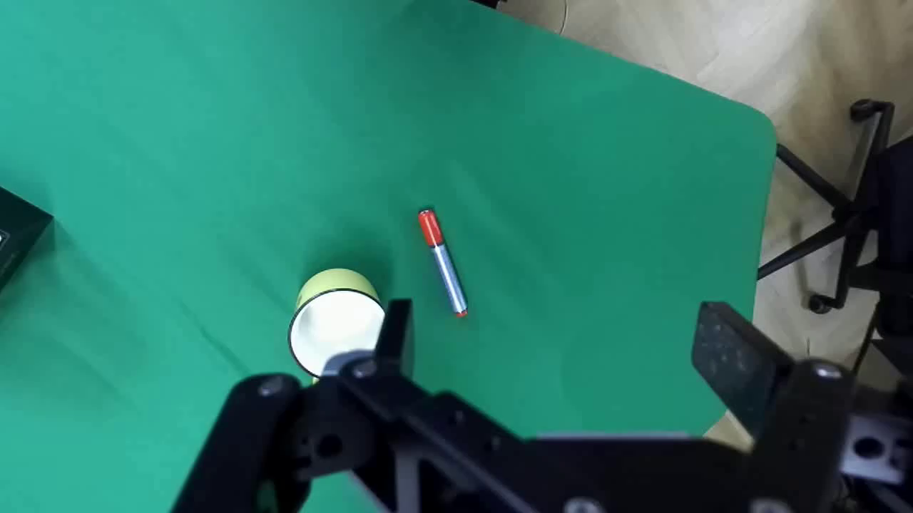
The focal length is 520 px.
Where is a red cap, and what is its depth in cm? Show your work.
Position in the image: (426, 216)
Endpoints: (424, 210), (436, 245)
Apparent size = sqrt((436 - 424)^2 + (245 - 210)^2) = 37 px
True size: about 4.0 cm
Distance = focal length * true size / apparent size = 520 * 4.0 / 37 = 56.2 cm
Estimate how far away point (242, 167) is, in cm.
50.7
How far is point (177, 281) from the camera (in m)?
0.522
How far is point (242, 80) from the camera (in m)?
0.486
